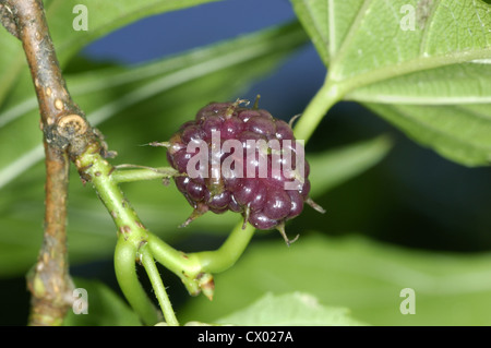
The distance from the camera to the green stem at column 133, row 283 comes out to 11.2 cm.
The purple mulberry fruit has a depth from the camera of 10.9 cm.
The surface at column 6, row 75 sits 14.2 cm from the camera.
